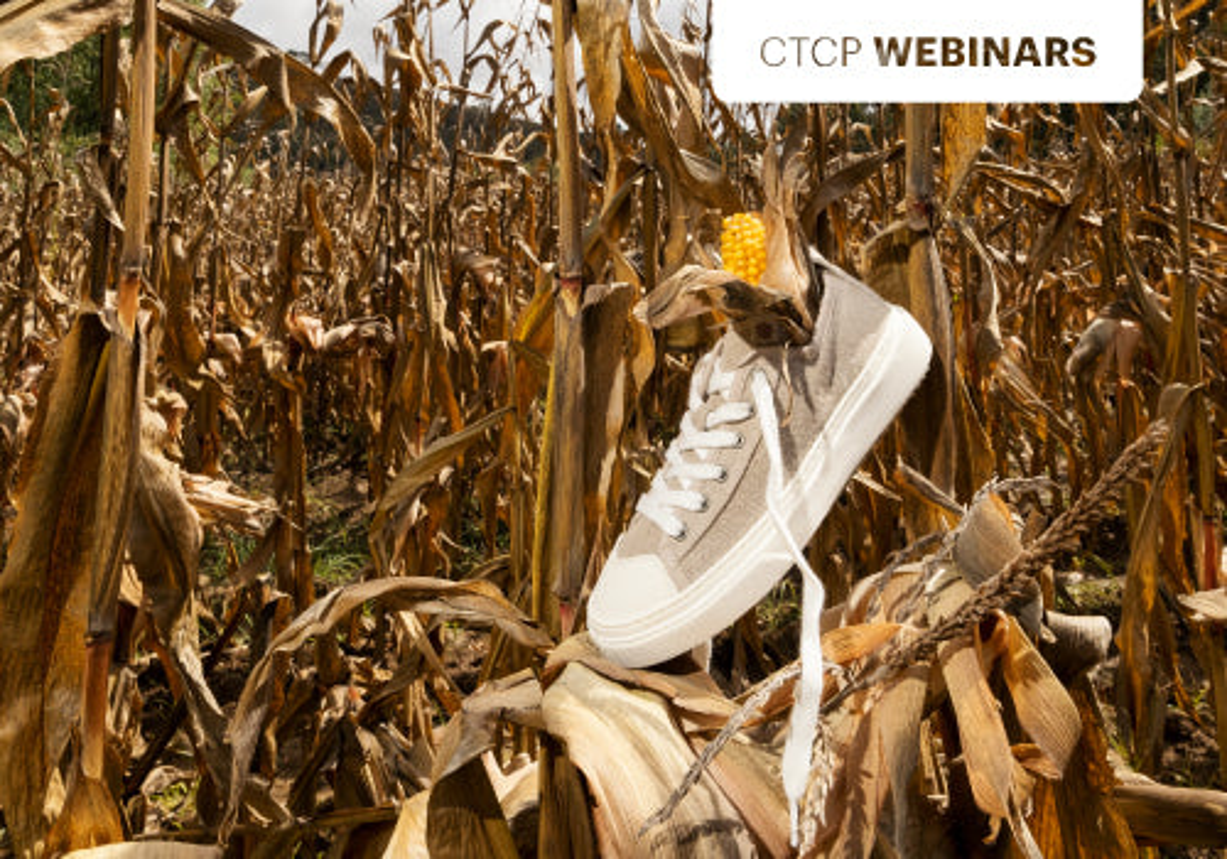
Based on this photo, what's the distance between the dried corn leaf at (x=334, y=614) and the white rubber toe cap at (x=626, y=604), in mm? 174
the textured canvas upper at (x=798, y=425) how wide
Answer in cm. 8.5
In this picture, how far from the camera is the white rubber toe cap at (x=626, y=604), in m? 0.889
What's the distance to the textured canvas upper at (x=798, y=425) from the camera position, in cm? 92.6
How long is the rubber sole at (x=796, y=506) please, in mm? 269
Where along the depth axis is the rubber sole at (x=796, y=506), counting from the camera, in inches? 35.6
